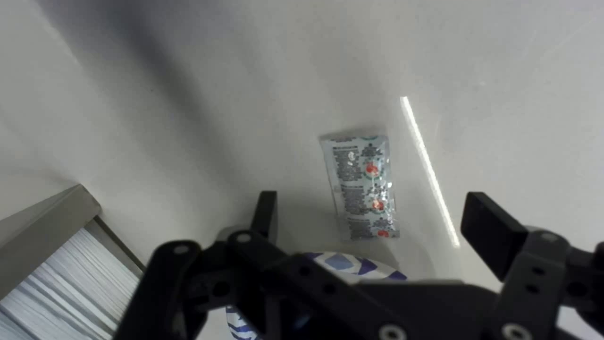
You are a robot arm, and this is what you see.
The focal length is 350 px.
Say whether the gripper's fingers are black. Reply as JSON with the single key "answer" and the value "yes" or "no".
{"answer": "yes"}
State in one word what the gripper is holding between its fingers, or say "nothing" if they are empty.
nothing
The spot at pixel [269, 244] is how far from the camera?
11.2 centimetres
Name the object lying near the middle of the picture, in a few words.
small silvery printed packet
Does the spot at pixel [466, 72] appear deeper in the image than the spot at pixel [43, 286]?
no
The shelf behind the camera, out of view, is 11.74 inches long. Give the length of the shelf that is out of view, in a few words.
11.74 inches
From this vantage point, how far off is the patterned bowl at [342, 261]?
19.8 centimetres
